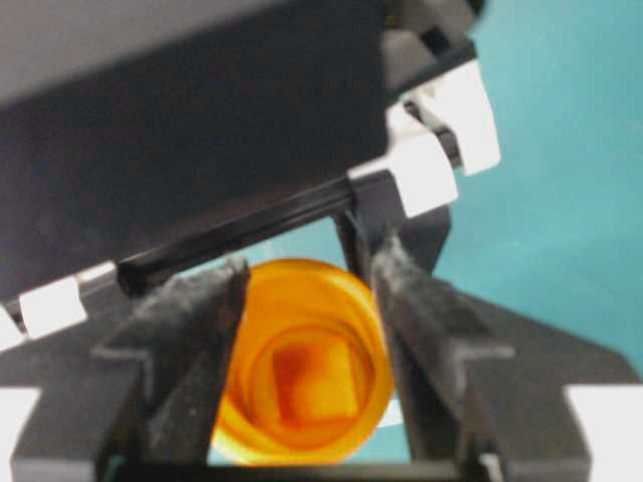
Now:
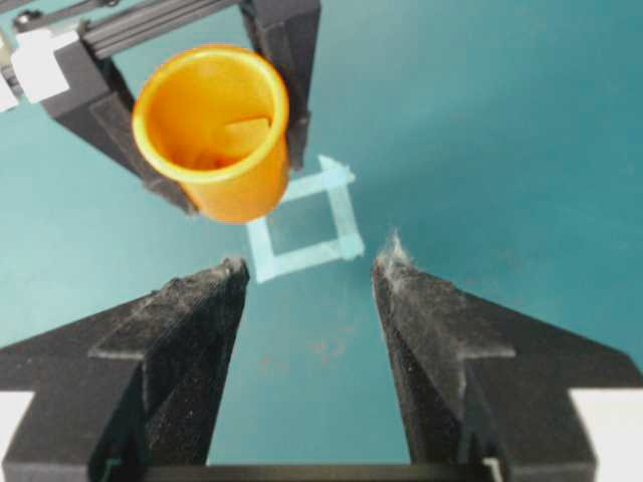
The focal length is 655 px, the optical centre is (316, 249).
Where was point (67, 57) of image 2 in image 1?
[95, 294]
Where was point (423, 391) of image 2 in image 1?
on the gripper
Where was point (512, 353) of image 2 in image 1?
on the gripper
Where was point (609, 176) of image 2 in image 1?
out of view
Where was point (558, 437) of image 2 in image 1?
on the gripper
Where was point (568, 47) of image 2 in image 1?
out of view
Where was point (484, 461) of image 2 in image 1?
on the gripper
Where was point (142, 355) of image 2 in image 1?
on the gripper
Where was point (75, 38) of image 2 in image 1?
[107, 268]
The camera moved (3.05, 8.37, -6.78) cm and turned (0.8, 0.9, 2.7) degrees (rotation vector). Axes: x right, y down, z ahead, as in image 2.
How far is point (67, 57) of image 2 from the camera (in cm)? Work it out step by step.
In image 1: (95, 294)
Lens distortion: small
Without the rotation = (95, 294) rotated by (-0.8, -0.9, -2.7) degrees = (86, 314)
Shift in y = 314 - 57 = 257 px
Pixels from centre = 314 - 249 = 65 px
Depth = (focal length * move down - pixels from centre * move ahead) / shift = (655 * 8.37 - 65 * (-6.78)) / 257 = (5482.35 - (-440.7)) / 257 = 5923.05 / 257 = 23.0 cm
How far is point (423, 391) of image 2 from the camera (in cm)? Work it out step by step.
In image 1: it moves with the camera, so can't triangulate
Depth ≈ 12.4 cm
